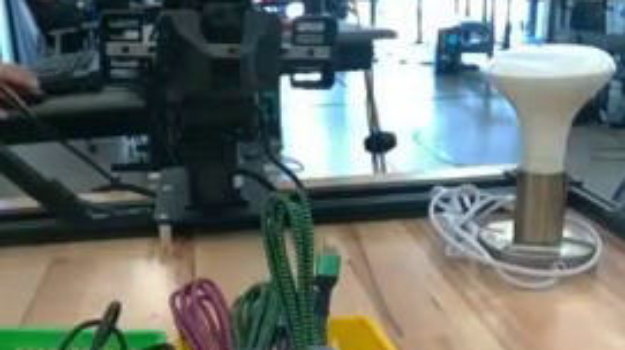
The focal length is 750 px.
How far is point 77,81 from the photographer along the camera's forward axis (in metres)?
1.268

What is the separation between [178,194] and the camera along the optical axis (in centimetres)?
77.9

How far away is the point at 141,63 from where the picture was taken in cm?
57.6

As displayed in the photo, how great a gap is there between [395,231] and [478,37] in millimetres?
4240

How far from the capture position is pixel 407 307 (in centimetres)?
57.5

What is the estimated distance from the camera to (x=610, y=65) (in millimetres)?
608

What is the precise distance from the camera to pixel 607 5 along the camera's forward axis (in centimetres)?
464.9

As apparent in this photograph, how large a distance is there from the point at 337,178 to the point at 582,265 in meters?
0.296

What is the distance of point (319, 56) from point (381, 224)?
0.730 feet

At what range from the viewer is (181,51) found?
1.831 feet

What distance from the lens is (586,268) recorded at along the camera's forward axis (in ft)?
2.076

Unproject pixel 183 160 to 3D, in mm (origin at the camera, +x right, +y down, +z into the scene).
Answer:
(-135, -15, 763)

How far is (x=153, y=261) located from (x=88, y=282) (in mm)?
67

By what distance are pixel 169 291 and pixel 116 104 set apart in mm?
656

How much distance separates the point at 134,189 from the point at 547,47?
0.472 meters

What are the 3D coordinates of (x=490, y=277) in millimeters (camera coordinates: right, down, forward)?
(142, 85, 627)

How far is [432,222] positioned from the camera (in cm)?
71.8

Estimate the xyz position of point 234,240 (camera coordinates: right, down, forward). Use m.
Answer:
(-0.078, 0.065, 0.722)
